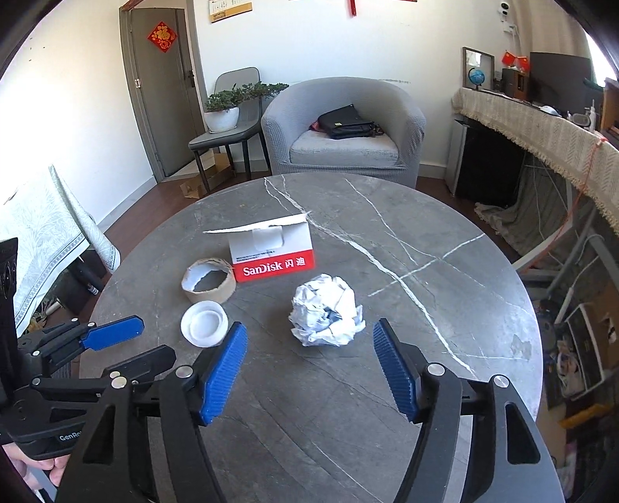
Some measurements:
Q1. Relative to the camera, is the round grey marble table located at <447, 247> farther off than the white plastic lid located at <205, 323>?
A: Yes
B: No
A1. A: Yes

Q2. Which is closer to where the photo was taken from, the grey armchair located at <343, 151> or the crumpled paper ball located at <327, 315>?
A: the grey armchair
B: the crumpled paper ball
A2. B: the crumpled paper ball

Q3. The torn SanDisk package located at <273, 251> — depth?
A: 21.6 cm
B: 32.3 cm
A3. A: 21.6 cm

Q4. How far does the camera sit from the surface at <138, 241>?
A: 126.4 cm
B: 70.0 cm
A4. A: 126.4 cm

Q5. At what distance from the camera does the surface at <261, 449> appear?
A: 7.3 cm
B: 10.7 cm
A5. B: 10.7 cm

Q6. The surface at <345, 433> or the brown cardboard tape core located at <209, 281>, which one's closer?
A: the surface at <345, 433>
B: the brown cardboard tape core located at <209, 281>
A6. A: the surface at <345, 433>

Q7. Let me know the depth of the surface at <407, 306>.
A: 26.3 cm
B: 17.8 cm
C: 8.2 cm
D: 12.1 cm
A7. B: 17.8 cm

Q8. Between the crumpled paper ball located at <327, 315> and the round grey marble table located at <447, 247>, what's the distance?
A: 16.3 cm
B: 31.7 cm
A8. A: 16.3 cm

